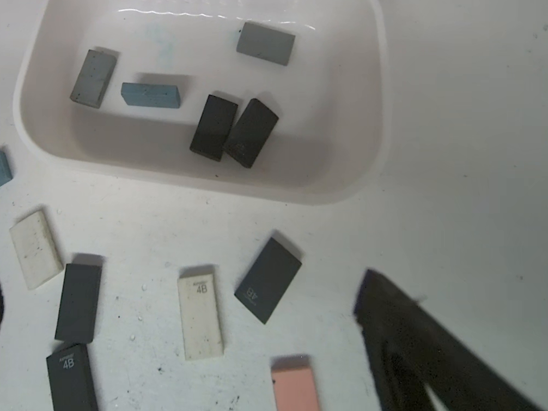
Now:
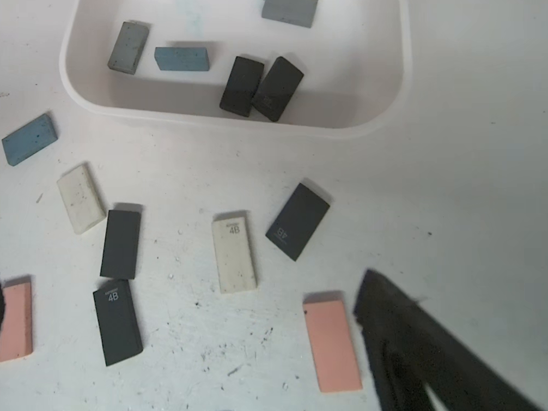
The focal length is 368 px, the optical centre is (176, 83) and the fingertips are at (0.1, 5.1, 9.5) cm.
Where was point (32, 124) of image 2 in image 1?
out of view
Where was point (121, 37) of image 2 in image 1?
[86, 66]
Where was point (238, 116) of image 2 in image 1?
[209, 162]
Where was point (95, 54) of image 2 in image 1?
[56, 87]
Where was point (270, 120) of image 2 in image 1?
[243, 166]
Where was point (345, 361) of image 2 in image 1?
out of view
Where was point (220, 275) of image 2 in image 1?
[185, 339]
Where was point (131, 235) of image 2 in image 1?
[90, 291]
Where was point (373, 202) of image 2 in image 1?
[347, 259]
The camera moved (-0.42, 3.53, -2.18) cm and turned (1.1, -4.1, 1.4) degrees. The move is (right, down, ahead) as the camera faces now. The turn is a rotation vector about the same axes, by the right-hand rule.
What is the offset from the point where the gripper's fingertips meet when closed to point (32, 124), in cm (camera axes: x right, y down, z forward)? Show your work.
Same point in image 1: out of view, so can't triangulate
Depth ≈ 32.9 cm
Right of the camera ≈ -12.9 cm
Down from the camera ≈ 3.4 cm
Offset = (right, down, depth) - fingertips = (-12.9, 3.4, 32.9) - (0.1, 5.1, 9.5) = (-13.0, -1.7, 23.4) cm
Between the fingers? no
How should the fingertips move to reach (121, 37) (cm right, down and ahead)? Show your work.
Same point in image 1: (86, 66)
Lens distortion: small
Corrected for the turn = (86, 66) rotated by (-1.1, 4.1, -1.4) degrees = (113, 75)
Disparity in y = 75 - 37 = 38 px
Pixels from centre = 75 - 83 = -8 px
Depth = (focal length · move down - pixels from centre · move ahead) / disparity = (368 · 3.53 - (-8) · (-2.18)) / 38 = (1299.04 - 17.44) / 38 = 1281.6 / 38 = 33.7 cm
Right of the camera ≈ -5.0 cm
Down from the camera ≈ -4.0 cm
Offset = (right, down, depth) - fingertips = (-5.0, -4.0, 33.7) - (0.1, 5.1, 9.5) = (-5.1, -9.1, 24.2) cm
Between the fingers? no
